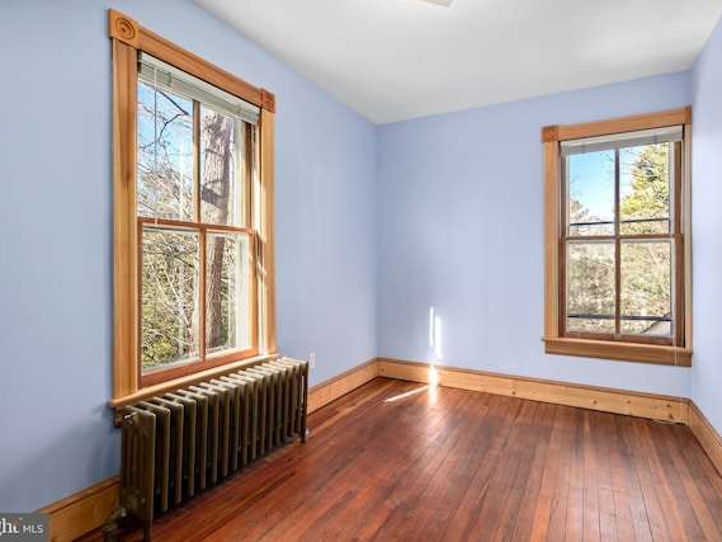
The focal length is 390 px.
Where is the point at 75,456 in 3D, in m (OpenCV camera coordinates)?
(-1.30, 0.84, 1.81)

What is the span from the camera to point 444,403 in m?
3.60

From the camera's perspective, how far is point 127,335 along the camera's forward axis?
1984 mm

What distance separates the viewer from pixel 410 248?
4.29 m

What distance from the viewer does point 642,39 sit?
268cm

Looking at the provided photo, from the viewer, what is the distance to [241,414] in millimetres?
2327

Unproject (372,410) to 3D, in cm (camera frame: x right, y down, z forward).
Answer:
(10, 121, 341)

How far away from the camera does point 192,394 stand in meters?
2.10

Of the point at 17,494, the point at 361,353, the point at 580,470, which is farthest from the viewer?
the point at 361,353

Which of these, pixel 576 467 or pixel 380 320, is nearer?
pixel 576 467

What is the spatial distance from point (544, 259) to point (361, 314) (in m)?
1.87

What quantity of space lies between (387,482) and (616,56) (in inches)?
133

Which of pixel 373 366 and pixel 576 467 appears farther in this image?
pixel 373 366

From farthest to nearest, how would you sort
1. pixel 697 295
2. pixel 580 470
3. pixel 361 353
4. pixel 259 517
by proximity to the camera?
pixel 361 353 → pixel 697 295 → pixel 580 470 → pixel 259 517

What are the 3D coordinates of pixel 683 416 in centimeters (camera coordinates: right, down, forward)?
(256, 116, 309)

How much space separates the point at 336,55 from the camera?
2.95 metres

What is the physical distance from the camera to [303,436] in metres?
2.80

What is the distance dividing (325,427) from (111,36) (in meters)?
2.77

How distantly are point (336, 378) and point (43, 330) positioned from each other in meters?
2.42

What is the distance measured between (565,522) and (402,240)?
9.60ft

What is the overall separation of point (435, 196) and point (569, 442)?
2514mm

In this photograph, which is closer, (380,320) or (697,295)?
(697,295)

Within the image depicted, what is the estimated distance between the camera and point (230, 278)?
2.76 metres
